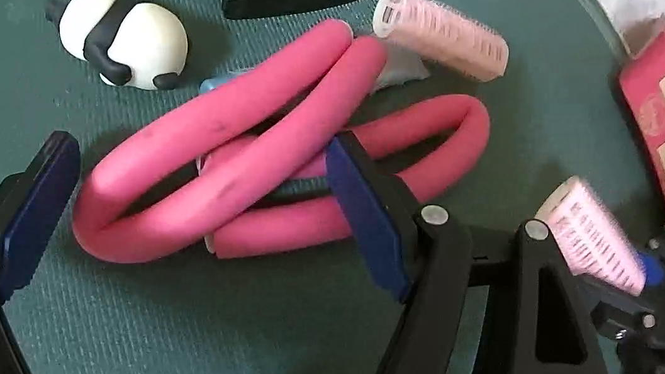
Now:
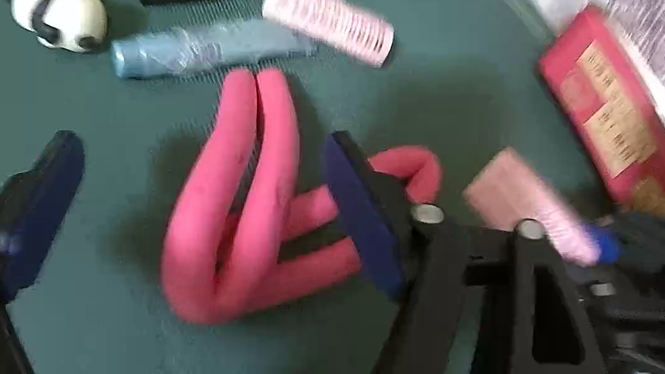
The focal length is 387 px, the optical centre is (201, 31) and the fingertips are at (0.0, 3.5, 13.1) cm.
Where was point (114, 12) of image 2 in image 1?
[193, 31]
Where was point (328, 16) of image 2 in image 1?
[454, 28]
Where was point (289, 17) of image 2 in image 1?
[418, 34]
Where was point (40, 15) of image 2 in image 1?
[102, 46]
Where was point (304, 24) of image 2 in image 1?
[433, 39]
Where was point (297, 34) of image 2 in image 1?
[415, 55]
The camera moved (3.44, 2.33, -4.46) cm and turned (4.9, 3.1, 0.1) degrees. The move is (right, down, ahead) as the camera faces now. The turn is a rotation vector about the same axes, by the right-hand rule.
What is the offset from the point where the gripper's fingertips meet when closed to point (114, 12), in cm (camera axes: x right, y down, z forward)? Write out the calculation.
Same point in image 1: (193, 31)
Lens distortion: small
Corrected for the turn = (193, 31) rotated by (-4.9, -3.1, -0.1) degrees = (172, 64)
Disparity in x = 172 - 114 = 58 px
Pixels from centre = 172 - 201 = -29 px
Depth = (focal length * move right - pixels from centre * move ahead) / disparity = (387 * 3.44 - (-29) * (-4.46)) / 58 = (1331.28 - 129.34) / 58 = 1201.94 / 58 = 20.7 cm
Right of the camera = (x - centre x) * depth / focal length = (114 - 201) * 20.7 / 387 = -4.7 cm
Down from the camera = (y - centre y) * depth / focal length = (12 - 31) * 20.7 / 387 = -1.0 cm
From the fingertips = (right, down, depth) - fingertips = (-4.7, -1.0, 20.7) - (0.0, 3.5, 13.1) = (-4.7, -4.5, 7.6) cm
Between the fingers? no
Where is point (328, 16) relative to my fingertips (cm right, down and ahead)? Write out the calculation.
Same point in image 1: (454, 28)
Lens distortion: too large to triangulate
Depth by eye ≈ 19.0 cm
Right of the camera ≈ 6.5 cm
Down from the camera ≈ -0.8 cm
From the fingertips = (right, down, depth) - fingertips = (6.5, -0.8, 19.0) - (0.0, 3.5, 13.1) = (6.5, -4.3, 5.9) cm
Between the fingers? no
